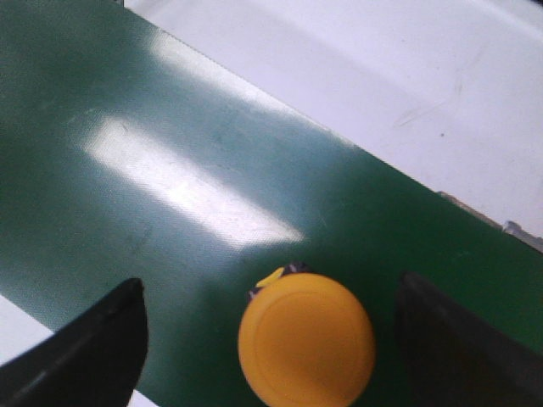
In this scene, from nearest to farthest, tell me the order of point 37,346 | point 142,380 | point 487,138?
point 37,346 → point 142,380 → point 487,138

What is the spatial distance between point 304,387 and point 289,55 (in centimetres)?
22.5

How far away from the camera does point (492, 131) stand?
10.73 inches

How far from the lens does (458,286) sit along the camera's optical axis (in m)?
0.190

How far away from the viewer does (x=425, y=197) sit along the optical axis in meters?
0.196

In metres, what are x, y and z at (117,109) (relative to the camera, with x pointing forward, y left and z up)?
(0.208, 0.075, 0.042)

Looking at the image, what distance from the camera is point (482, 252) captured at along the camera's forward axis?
192mm

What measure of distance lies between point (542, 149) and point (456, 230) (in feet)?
0.411

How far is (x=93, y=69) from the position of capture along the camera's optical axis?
0.213m

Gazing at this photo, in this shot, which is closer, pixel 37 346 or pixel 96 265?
pixel 37 346

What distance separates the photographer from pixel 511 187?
0.873 ft

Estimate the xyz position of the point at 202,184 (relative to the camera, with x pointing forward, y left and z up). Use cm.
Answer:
(20.1, 3.2, 0.4)

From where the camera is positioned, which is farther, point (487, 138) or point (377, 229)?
point (487, 138)

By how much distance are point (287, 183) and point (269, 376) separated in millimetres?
102

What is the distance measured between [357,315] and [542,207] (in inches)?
8.23

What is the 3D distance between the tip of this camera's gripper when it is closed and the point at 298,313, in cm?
0.5

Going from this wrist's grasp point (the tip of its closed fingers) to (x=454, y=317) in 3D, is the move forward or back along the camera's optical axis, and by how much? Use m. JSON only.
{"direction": "back", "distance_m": 0.029}

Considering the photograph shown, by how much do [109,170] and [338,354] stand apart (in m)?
0.143

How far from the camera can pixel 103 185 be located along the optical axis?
202mm

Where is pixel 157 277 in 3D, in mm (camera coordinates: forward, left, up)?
(194, 52, -39)

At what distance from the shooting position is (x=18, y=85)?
0.213 m

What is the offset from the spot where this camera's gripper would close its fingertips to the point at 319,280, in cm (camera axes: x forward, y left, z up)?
(0.4, -1.2, 0.7)

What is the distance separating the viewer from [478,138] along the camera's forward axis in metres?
0.272

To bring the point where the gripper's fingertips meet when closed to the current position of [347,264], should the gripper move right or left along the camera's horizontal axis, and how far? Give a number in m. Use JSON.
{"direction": "right", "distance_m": 0.033}

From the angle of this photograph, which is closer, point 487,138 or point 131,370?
point 131,370

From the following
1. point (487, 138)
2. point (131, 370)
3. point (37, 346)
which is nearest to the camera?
point (37, 346)

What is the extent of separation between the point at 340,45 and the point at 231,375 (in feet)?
0.711
